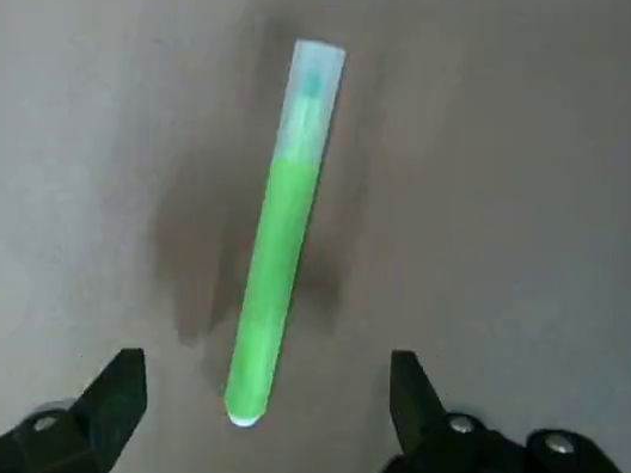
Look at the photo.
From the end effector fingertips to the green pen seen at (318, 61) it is 0.10 m.
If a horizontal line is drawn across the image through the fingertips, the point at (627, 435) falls below it.
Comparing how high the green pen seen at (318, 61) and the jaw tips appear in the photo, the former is higher.
